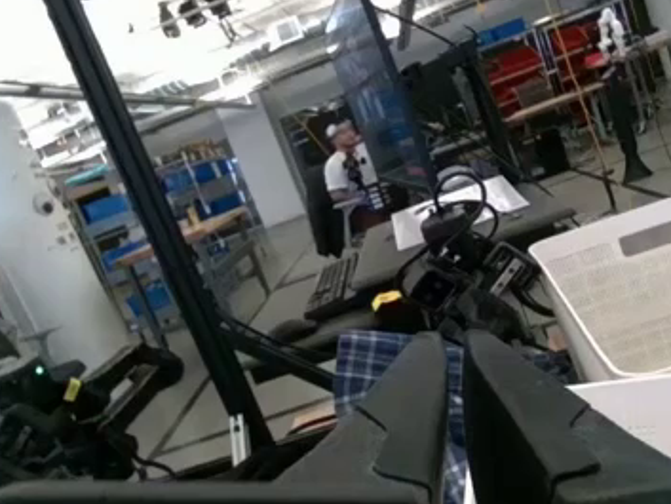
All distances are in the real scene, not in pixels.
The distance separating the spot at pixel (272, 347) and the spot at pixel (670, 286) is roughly 54 centimeters.
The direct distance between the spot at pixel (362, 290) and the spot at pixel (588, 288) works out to 63 centimeters.
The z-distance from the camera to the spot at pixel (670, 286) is 71 centimeters.
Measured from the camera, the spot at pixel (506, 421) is 7 centimeters away.
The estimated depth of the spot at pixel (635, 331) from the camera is 72 centimeters.
